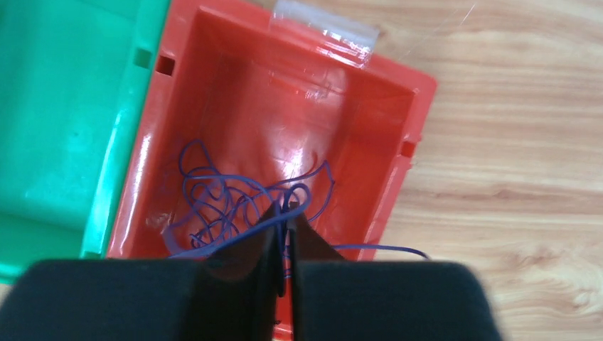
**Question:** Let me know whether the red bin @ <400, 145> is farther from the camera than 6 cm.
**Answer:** yep

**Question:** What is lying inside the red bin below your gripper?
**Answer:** Cables

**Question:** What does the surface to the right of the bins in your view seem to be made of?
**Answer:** It seems to be made of wood.

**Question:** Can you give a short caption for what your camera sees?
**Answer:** Gripper over blue cables in a red bin

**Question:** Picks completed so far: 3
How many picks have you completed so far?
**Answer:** I have completed 3 picks so far.

